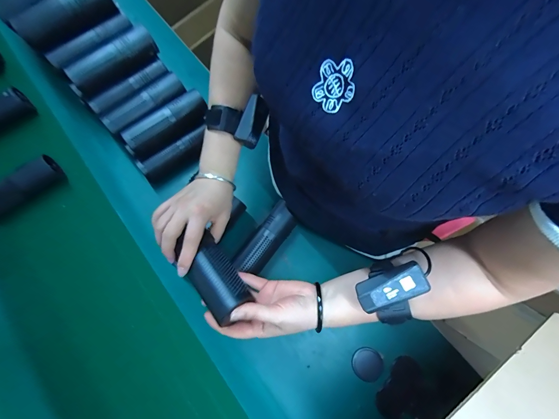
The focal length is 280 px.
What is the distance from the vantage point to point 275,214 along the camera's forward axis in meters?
0.519

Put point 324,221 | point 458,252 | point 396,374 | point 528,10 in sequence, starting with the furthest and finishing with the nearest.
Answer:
point 396,374, point 324,221, point 458,252, point 528,10

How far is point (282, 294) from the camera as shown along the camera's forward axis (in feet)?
1.215

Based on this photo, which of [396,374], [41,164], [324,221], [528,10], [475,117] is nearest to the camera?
[528,10]

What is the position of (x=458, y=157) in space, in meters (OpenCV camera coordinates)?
(0.106, -0.031, 0.164)

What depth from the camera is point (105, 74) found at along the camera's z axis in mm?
536

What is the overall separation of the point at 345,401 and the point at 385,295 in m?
0.304

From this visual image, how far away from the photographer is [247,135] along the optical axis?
1.208 ft

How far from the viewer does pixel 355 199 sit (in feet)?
0.754

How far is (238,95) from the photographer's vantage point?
1.280 feet

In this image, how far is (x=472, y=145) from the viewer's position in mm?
157

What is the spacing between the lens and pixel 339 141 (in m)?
0.209

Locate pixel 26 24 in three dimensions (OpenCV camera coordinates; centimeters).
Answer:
(-46.5, -34.0, 51.0)

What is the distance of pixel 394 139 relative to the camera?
181 millimetres

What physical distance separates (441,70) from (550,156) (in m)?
0.071

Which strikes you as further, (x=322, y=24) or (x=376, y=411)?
(x=376, y=411)

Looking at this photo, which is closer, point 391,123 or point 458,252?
point 391,123

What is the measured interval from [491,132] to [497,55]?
37 mm

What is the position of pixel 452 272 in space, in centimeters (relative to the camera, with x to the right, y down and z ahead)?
(18.3, 6.7, 29.4)

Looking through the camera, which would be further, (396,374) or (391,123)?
(396,374)

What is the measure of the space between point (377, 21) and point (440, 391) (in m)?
0.551

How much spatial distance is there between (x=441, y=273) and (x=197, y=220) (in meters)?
0.292

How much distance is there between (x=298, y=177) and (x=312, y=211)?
0.284 feet
